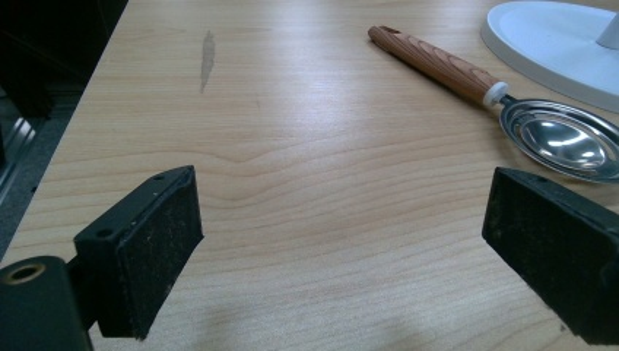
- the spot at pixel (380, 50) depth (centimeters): 26.6
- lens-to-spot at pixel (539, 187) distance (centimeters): 7.9
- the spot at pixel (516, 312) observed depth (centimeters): 12.3
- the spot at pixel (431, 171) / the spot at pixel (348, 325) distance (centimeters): 9.6
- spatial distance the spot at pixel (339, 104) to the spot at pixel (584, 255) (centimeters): 16.1
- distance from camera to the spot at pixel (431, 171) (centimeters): 17.2
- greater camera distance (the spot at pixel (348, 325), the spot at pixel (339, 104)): spot at pixel (339, 104)
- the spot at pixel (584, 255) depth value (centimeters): 6.6
